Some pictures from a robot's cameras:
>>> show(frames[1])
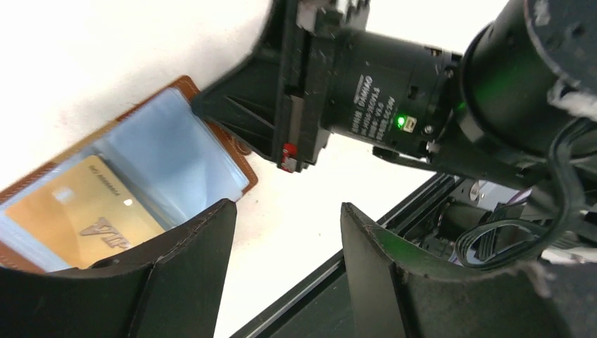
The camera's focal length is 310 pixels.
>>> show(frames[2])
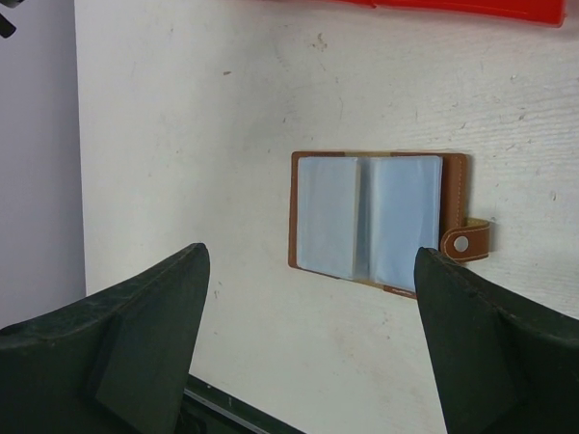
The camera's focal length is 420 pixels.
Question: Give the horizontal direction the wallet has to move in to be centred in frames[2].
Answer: left

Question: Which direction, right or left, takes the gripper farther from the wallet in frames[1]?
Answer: right

